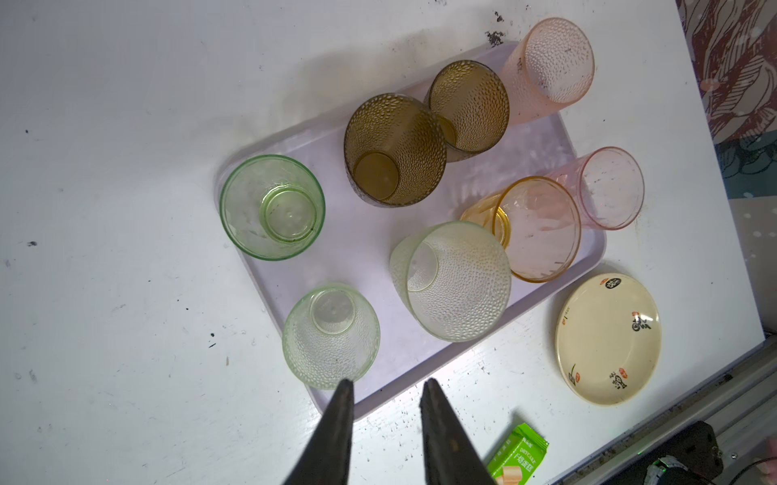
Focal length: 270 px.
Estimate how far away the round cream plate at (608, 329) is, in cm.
31.4
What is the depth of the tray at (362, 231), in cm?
30.5
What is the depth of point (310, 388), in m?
0.278
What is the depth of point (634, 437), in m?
0.359
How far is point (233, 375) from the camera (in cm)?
27.0
